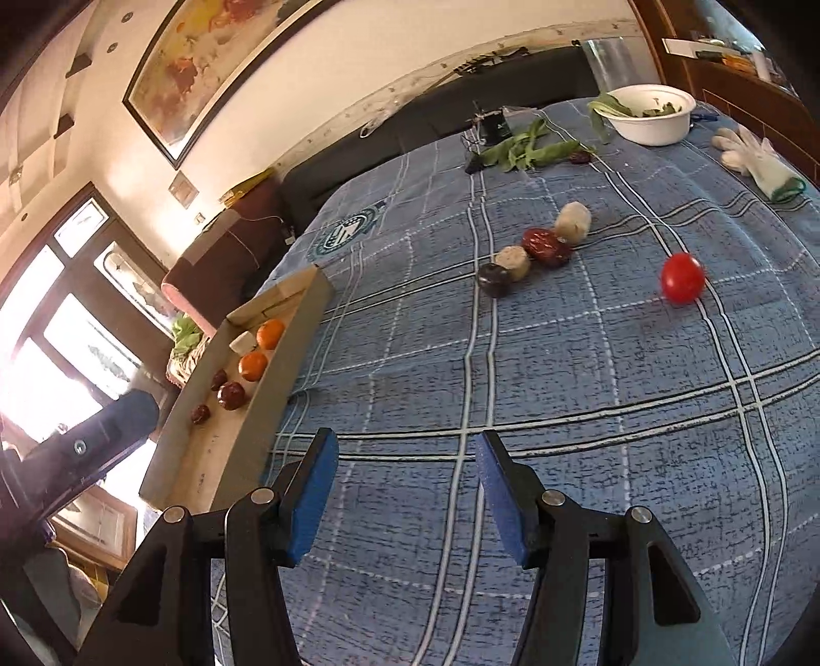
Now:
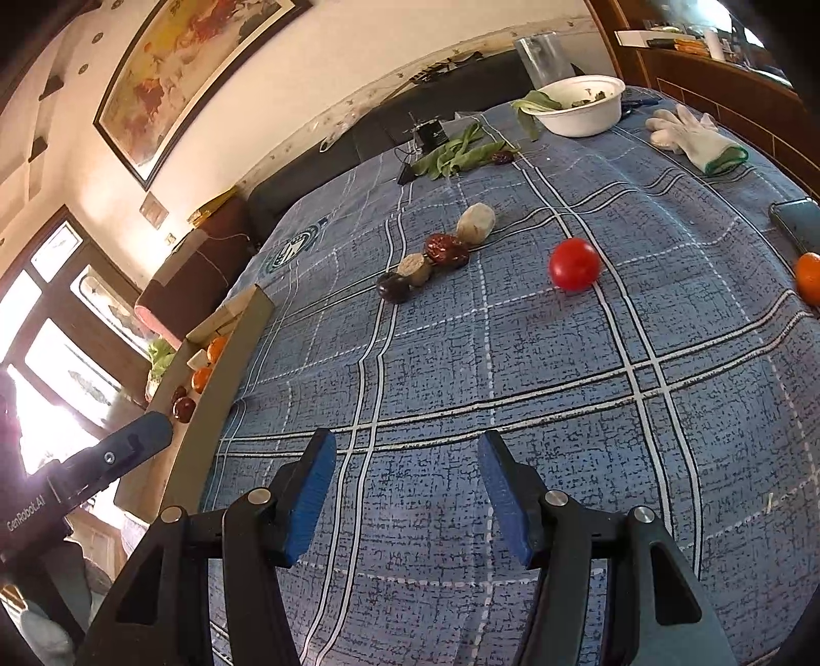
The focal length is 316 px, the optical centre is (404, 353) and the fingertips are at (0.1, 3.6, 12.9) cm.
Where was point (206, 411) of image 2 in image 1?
[265, 401]
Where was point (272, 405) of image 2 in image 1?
[347, 399]
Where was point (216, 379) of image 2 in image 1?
[275, 366]
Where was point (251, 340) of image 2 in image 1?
[311, 325]
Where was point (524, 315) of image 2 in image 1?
[637, 323]
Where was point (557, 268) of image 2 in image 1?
[669, 280]
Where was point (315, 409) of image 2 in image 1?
[408, 408]
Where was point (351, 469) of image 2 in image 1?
[467, 478]
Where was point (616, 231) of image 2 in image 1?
[706, 248]
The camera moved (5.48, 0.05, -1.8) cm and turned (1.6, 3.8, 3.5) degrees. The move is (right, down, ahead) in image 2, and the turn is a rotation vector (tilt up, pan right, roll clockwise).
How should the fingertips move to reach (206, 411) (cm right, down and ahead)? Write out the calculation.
In image 1: (265, 401)
Lens distortion: too large to triangulate
Depth ≈ 24.2 cm
Right of the camera ≈ -17.9 cm
Down from the camera ≈ 5.2 cm
Offset = (right, down, depth) - fingertips = (-17.9, 5.2, 24.2) - (0.1, 3.6, 12.9) = (-18.0, 1.6, 11.3) cm
Would closing now pinch that exact spot? no
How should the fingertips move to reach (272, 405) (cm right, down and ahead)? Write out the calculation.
In image 1: (347, 399)
Lens distortion: too large to triangulate
Depth ≈ 24.6 cm
Right of the camera ≈ -11.1 cm
Down from the camera ≈ 4.3 cm
Offset = (right, down, depth) - fingertips = (-11.1, 4.3, 24.6) - (0.1, 3.6, 12.9) = (-11.2, 0.7, 11.7) cm
Would closing now pinch that exact spot? no
